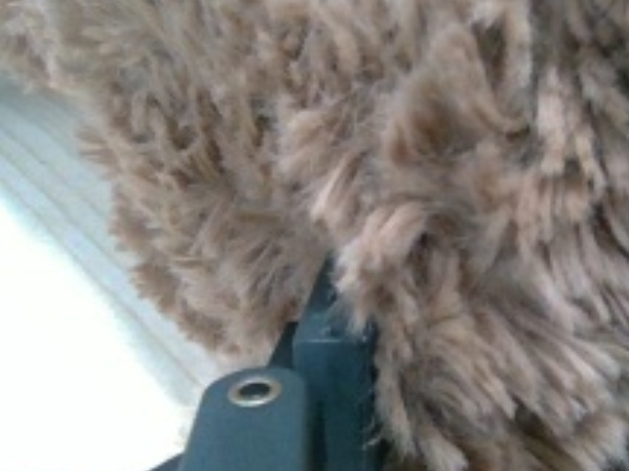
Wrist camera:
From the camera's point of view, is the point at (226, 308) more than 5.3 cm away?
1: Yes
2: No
1
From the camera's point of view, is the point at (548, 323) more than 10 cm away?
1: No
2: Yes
1
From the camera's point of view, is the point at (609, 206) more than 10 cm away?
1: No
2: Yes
1
